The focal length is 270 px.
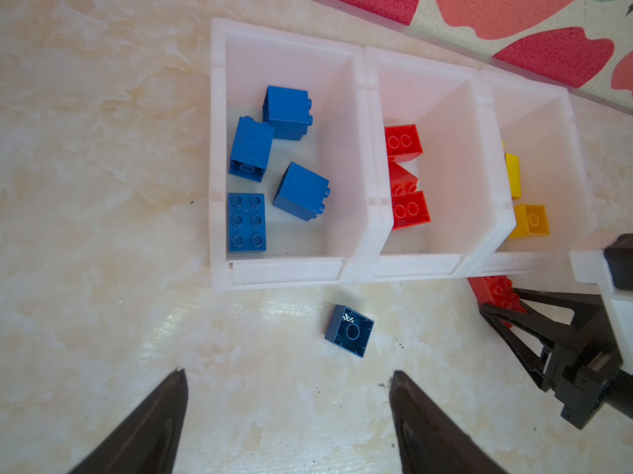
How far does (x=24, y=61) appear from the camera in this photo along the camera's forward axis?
194 mm

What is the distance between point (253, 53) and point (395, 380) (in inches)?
8.60

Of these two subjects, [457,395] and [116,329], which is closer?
[116,329]

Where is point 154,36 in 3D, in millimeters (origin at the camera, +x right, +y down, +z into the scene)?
(-156, -180, 236)

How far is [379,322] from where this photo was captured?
27.2cm

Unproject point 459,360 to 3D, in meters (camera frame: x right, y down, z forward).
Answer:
(0.148, 0.122, 0.298)

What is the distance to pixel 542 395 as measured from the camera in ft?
1.084

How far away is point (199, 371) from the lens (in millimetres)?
208

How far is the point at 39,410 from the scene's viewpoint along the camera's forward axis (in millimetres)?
168

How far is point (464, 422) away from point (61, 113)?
1.512 ft

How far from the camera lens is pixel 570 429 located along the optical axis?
0.337 metres

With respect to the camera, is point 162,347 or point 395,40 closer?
point 162,347

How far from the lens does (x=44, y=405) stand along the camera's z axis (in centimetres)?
16.9

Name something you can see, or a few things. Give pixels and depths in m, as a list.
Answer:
- loose blue lego (350, 330): 0.245 m
- oblong red lego (495, 291): 0.302 m

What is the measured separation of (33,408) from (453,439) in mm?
260

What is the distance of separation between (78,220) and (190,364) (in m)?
0.141

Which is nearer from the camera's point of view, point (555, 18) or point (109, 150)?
point (109, 150)

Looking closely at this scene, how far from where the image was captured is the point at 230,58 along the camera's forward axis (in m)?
0.198
